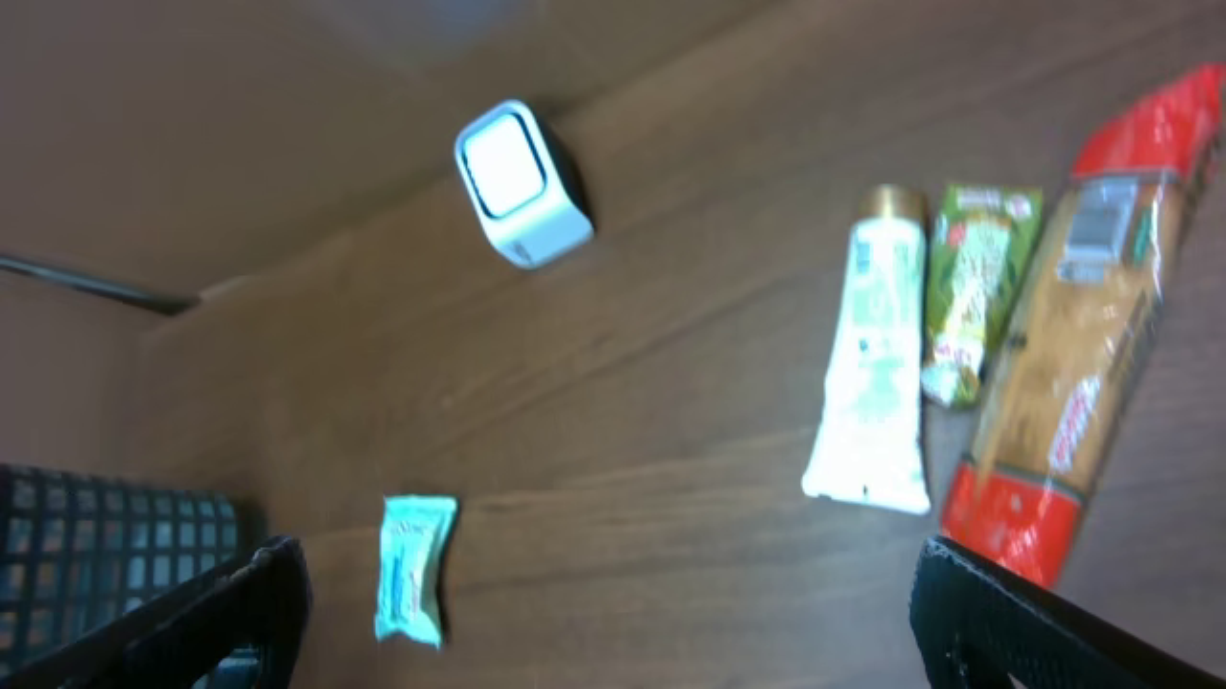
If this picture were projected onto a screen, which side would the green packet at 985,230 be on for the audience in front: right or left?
right
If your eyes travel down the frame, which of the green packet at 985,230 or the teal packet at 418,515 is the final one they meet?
the teal packet
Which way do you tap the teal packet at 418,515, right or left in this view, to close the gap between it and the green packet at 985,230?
right
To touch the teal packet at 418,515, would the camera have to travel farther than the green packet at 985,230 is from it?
yes
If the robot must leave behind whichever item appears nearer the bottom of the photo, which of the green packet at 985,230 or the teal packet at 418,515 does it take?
the green packet
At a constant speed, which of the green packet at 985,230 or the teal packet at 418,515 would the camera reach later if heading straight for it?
the teal packet
